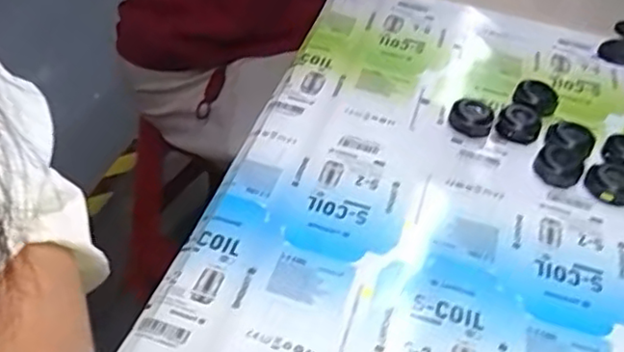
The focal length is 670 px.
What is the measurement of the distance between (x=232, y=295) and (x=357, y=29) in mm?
283

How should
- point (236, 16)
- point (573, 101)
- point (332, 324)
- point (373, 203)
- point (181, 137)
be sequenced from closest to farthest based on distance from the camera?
point (332, 324) < point (373, 203) < point (573, 101) < point (236, 16) < point (181, 137)

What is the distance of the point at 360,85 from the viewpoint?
0.495 metres

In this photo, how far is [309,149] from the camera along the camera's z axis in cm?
43.7

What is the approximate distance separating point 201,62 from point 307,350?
52.4 centimetres

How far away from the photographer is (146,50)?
0.819 m

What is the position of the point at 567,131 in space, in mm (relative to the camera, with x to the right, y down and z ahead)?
(172, -30, 456)

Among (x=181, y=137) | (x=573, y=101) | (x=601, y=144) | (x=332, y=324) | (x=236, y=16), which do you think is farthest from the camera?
(x=181, y=137)

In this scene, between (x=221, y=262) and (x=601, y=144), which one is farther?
(x=601, y=144)

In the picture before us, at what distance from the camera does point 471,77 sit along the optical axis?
517 millimetres

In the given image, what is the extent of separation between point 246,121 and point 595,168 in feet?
1.367

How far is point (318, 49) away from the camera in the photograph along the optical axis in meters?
0.523

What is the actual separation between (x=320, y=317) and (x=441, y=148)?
0.165 m

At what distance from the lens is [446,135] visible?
1.515ft

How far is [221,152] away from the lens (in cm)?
77.5

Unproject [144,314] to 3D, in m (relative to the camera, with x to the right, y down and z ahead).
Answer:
(-0.085, 0.071, 0.336)

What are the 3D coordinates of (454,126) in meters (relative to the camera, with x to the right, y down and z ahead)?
(0.098, -0.034, 0.466)

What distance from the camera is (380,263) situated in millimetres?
372

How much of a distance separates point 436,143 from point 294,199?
11.5cm

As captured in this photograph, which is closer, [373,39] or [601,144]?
[601,144]

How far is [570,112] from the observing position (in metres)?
0.503

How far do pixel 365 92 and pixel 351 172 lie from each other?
0.086 metres

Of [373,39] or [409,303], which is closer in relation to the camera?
[409,303]
